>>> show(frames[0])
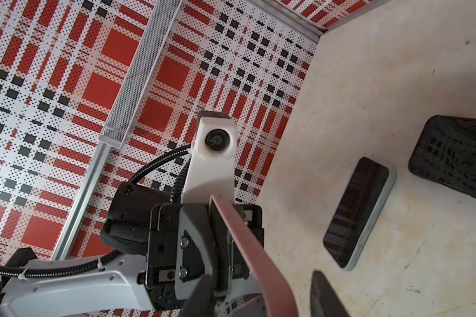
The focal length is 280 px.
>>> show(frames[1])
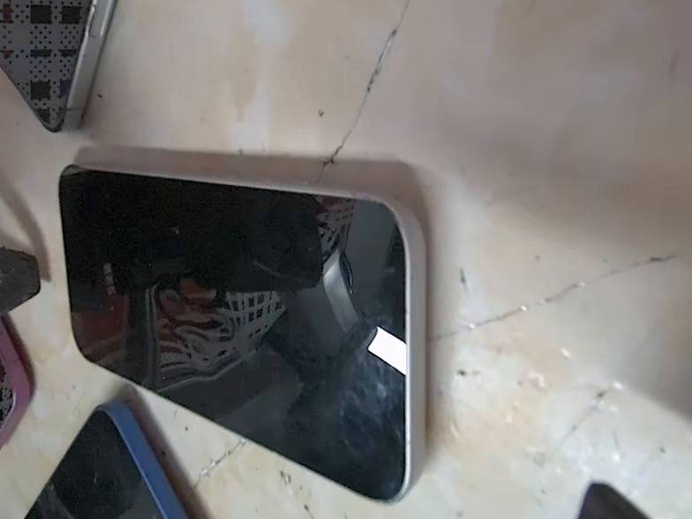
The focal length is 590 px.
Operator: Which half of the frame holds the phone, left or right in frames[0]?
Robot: Right
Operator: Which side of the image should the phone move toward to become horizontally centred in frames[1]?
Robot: Right
